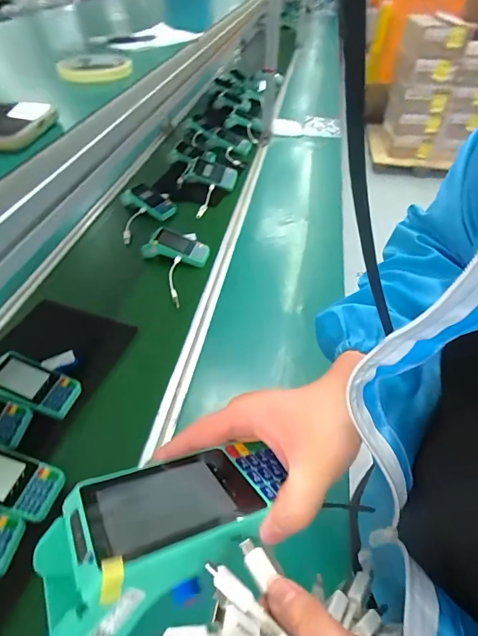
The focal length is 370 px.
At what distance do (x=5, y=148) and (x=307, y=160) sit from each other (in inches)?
58.16

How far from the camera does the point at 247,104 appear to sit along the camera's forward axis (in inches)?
71.69

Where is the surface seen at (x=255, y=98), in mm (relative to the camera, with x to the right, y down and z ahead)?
(89, -1169, 1967)

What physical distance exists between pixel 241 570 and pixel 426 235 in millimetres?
299

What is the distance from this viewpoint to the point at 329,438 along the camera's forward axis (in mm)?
253

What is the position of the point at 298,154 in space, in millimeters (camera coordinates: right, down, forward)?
(245, -673, 1522)

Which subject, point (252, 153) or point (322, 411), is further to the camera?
point (252, 153)

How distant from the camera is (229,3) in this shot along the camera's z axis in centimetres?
157.2

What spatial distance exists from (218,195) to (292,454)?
1.09 meters

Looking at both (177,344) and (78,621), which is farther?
(177,344)

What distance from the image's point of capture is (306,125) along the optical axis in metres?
1.69

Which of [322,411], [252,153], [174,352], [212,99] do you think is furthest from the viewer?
[212,99]

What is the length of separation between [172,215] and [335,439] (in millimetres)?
1007

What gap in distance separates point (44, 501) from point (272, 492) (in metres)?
0.46

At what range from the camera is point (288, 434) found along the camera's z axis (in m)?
0.25

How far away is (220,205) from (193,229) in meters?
0.14

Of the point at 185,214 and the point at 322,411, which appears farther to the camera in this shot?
the point at 185,214

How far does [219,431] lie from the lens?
26.3cm

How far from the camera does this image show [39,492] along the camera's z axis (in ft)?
1.79

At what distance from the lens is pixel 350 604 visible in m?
0.24

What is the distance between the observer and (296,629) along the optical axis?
7.05 inches

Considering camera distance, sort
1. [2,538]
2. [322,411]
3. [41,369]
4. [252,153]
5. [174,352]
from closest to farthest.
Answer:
[322,411], [2,538], [41,369], [174,352], [252,153]

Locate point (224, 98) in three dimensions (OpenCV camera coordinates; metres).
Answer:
(-0.069, -1.037, 1.745)
